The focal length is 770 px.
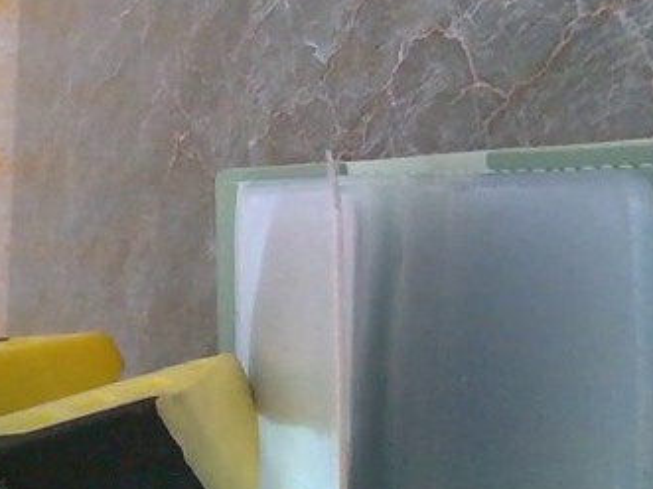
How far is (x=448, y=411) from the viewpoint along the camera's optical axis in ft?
0.385

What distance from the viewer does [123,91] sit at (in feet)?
1.097

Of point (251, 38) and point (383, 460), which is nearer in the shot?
point (383, 460)

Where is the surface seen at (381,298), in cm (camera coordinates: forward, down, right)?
(13.4, 0.9, 1.0)

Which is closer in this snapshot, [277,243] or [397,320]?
[397,320]

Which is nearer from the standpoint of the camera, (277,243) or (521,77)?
(521,77)

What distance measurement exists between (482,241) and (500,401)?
0.023 metres

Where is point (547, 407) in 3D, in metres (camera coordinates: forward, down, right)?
(0.100, 0.021, 0.029)

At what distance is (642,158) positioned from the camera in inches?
3.80

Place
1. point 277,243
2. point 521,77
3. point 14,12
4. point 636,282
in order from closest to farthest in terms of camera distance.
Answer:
point 636,282 → point 521,77 → point 277,243 → point 14,12

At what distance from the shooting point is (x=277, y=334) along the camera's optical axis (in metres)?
0.168

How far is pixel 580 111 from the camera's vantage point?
0.106m

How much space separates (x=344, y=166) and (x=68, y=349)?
133mm

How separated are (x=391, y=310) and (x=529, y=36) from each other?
4.9 centimetres

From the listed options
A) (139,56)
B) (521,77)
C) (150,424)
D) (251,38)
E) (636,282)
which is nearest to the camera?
(636,282)

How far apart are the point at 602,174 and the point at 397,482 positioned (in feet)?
0.201

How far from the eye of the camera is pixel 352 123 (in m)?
0.161

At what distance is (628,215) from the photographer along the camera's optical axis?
90 millimetres

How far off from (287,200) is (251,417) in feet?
0.157

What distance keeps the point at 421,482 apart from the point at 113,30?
0.954 ft

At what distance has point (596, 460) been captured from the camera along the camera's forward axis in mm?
92

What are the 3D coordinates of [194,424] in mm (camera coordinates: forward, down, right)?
(149, 35, -25)

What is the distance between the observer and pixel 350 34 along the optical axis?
16.4 centimetres
